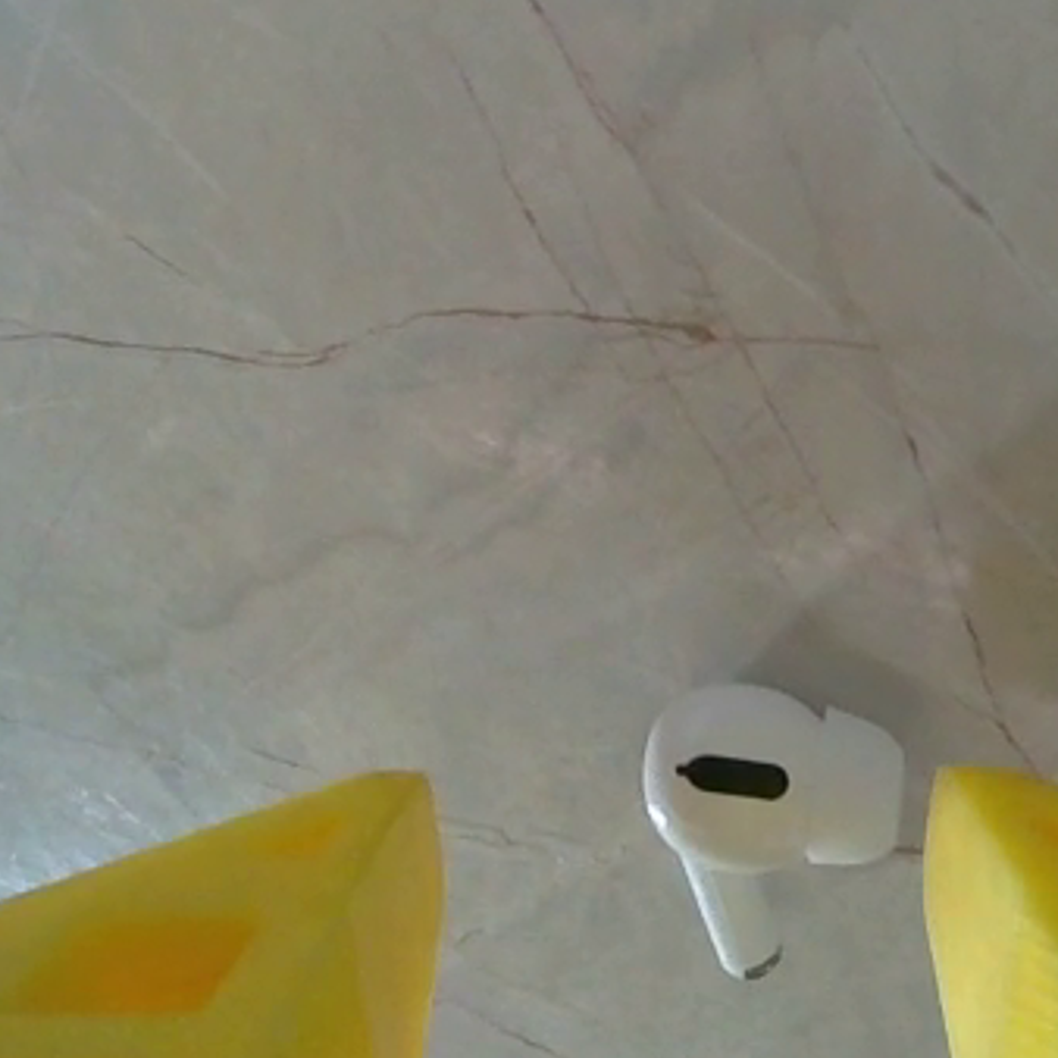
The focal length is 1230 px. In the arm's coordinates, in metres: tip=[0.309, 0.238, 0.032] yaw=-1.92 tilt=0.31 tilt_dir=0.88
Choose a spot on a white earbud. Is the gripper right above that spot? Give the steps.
White earbud: pixel (759, 787)
Spot straight below the gripper: (713, 751)
Gap right in the picture ≈ 0.004 m
Gap up in the picture ≈ -0.003 m
Picture right, in the arm's axes = (cos(yaw), sin(yaw)) = (cos(-1.92), sin(-1.92)) = (-0.342, -0.940)
Picture up, in the arm's axes = (-sin(yaw), cos(yaw)) = (0.940, -0.342)
Move = gap right * picture right + gap up * picture up = 0.004 * (-0.342, -0.940) + (-0.003) * (0.940, -0.342) = (-0.004, -0.003) m
New position = tip + move = (0.309, 0.238) + (-0.004, -0.003) = (0.305, 0.235) m
Distance to move = sqrt((-0.004)^2 + (-0.003)^2) = 0.005 m
Lined up (within 0.02 m)? 0.005 < 0.02, so yes
